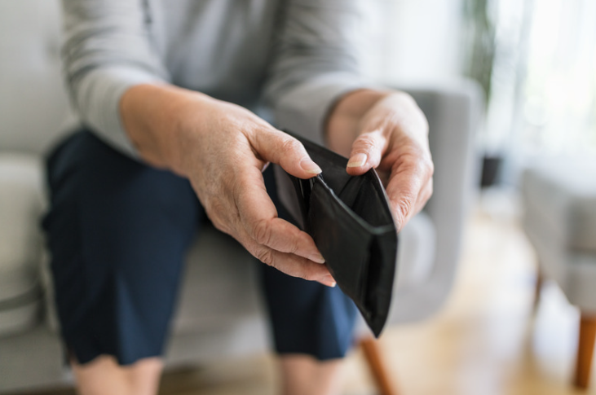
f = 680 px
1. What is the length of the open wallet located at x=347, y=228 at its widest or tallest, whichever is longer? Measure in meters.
My estimate is 0.126 m.
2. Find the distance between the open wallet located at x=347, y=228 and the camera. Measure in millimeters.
Around 395 mm.
